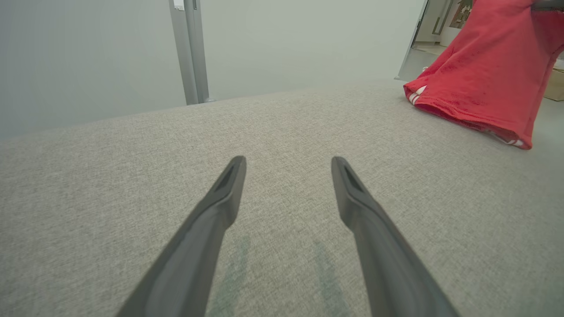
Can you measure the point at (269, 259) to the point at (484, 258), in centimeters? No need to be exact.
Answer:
15 cm
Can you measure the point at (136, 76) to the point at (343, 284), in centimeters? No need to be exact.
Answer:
60 cm
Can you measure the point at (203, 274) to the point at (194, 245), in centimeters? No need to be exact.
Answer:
1 cm
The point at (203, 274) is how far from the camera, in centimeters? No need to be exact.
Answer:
6 cm
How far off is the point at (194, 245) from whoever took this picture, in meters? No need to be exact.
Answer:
0.06 m
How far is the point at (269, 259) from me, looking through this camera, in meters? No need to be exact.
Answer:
0.13 m
